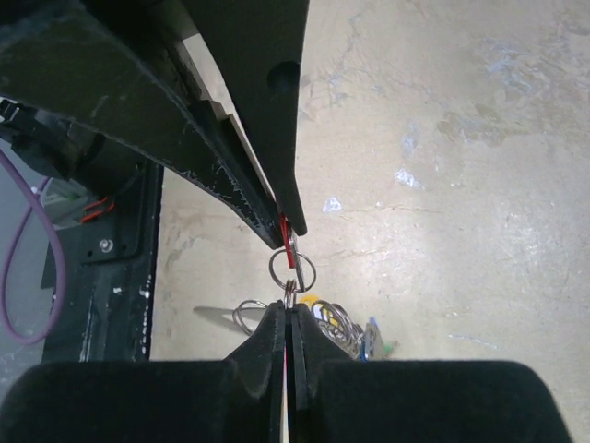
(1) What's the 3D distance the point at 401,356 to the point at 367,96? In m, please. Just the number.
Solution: 0.253
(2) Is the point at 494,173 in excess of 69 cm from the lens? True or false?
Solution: false
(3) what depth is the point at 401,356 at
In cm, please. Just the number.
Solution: 30.2
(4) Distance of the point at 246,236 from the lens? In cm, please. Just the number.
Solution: 38.0
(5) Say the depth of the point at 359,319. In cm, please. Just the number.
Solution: 32.1
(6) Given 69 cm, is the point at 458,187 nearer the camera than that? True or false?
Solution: true
